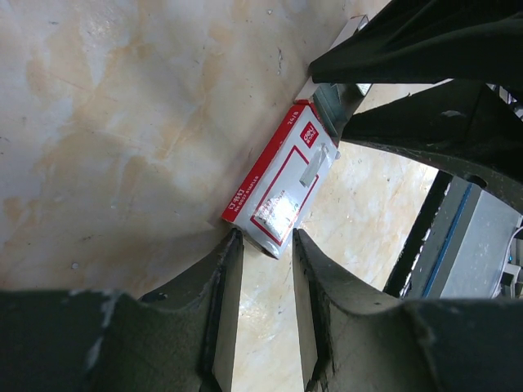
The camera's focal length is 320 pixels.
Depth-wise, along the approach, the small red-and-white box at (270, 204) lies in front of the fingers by 1.1 cm.
